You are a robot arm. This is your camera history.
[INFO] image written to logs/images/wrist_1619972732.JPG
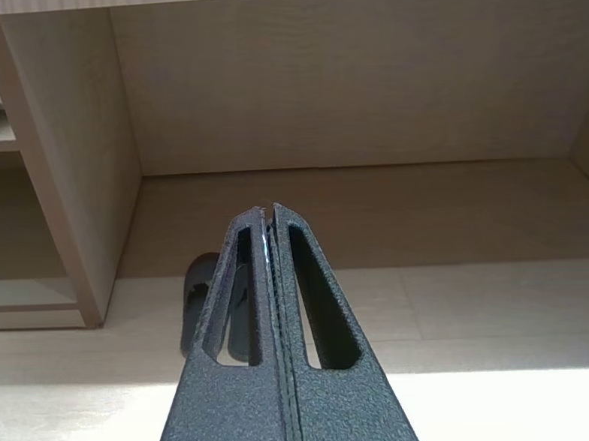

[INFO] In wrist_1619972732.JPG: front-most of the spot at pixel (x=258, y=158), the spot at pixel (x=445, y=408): spot at pixel (x=445, y=408)
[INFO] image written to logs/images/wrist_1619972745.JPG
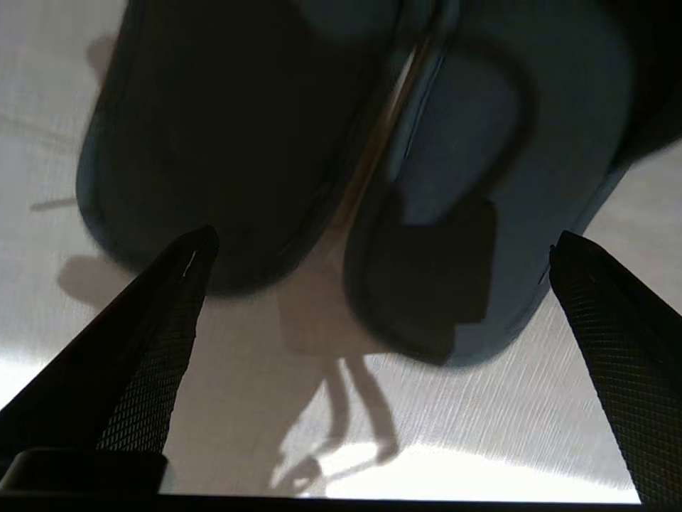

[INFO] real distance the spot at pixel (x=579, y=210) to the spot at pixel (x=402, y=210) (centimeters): 7.2
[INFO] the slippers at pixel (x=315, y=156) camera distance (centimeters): 16.4
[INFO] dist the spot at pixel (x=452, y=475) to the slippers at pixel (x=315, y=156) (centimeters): 14.1
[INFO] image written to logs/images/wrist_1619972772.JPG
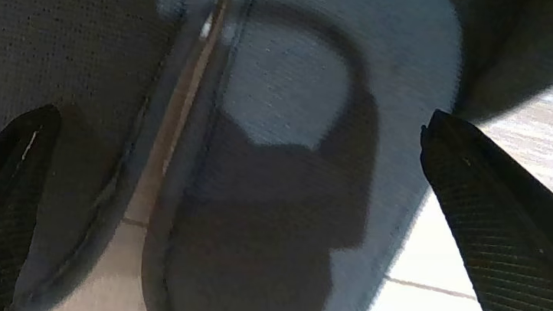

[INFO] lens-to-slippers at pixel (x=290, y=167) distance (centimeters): 15.9
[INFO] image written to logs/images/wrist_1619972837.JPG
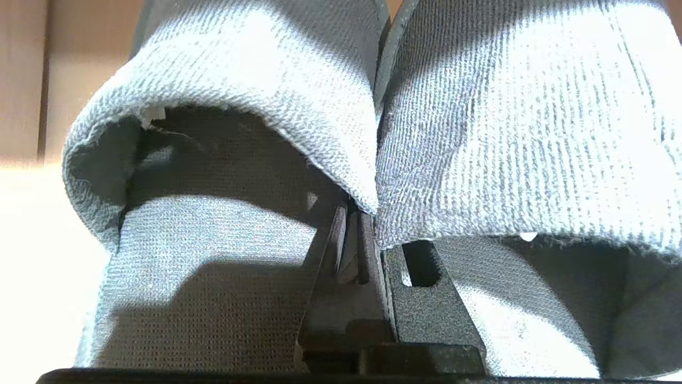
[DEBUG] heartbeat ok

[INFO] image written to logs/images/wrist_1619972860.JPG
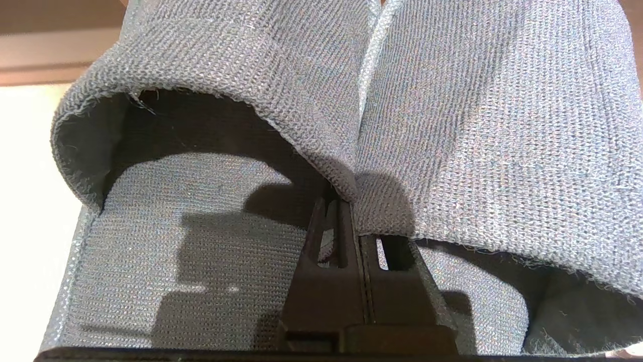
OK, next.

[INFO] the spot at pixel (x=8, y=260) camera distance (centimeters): 68.0
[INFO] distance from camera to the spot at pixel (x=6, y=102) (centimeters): 73.1
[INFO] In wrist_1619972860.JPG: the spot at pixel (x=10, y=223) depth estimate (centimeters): 69.2
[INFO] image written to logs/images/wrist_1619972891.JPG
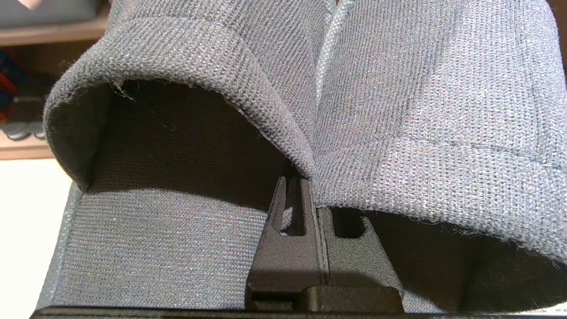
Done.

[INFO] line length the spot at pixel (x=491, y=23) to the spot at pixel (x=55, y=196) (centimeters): 109.4
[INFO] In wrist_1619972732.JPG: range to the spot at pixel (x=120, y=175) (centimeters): 107.3
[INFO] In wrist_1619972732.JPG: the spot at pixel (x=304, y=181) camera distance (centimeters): 129.6
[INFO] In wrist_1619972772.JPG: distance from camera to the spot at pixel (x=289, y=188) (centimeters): 16.0
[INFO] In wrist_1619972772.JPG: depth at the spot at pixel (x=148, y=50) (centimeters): 14.4
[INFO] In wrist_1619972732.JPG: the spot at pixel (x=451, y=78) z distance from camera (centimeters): 123.5
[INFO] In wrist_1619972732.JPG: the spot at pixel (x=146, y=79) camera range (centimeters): 114.5
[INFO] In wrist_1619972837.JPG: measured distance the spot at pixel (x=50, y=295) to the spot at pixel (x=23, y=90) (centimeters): 24.2
